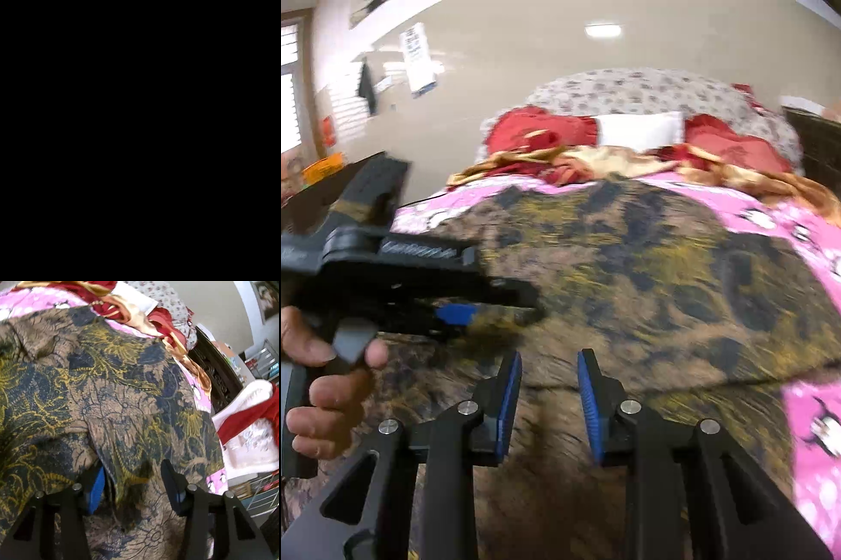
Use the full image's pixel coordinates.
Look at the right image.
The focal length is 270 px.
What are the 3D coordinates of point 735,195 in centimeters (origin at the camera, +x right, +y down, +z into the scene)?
(24.4, -11.9, 29.7)

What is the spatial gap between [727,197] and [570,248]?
0.770ft

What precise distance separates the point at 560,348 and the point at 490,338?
2.29 inches

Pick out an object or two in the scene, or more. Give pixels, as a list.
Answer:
- blanket [830,388]

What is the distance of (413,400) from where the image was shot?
164 millimetres

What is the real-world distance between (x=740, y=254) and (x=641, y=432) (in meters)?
0.210

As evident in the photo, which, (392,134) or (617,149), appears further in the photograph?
(392,134)

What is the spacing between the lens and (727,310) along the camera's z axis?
6.69 inches

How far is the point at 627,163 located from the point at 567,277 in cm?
29.2

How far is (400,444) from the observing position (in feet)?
0.173

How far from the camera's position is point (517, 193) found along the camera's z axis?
0.339 m

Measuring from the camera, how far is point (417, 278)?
0.112 metres

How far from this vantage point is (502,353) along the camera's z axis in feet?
0.614

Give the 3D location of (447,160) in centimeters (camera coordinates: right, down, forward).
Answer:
(-66.2, -71.2, 134.7)

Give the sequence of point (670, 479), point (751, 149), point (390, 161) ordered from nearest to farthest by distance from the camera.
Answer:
1. point (670, 479)
2. point (390, 161)
3. point (751, 149)

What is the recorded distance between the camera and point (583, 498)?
4.05 inches

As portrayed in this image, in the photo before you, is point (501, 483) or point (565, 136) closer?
point (501, 483)

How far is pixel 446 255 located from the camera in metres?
0.118
